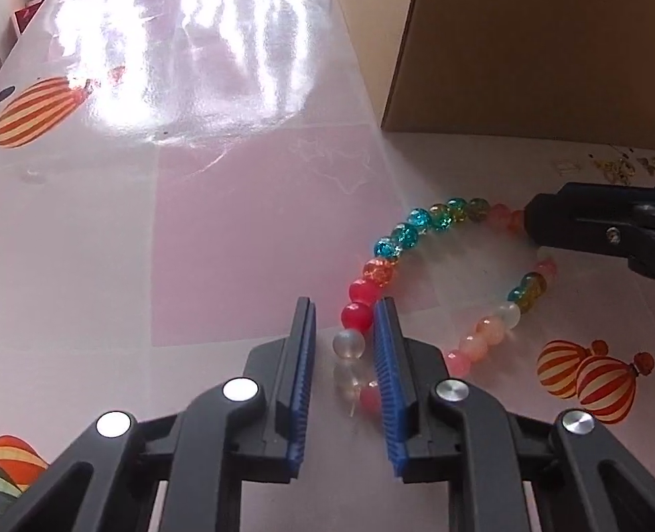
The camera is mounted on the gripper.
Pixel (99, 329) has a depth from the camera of 12 centimetres.
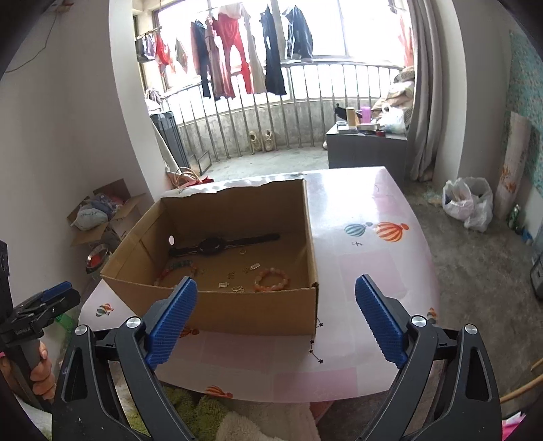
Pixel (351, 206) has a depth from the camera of 42 centimetres.
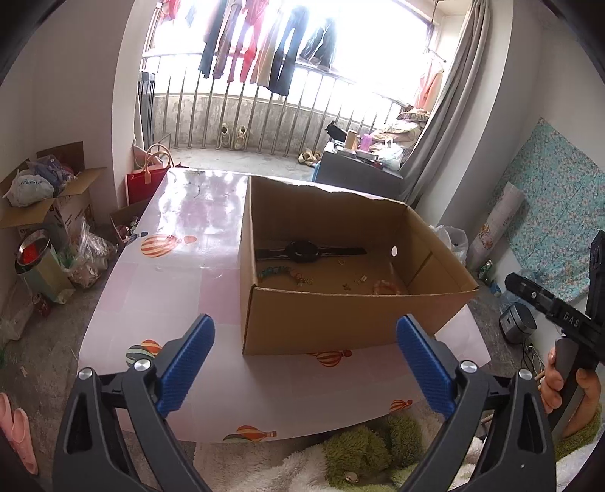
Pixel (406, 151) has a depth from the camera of 157 centimetres.
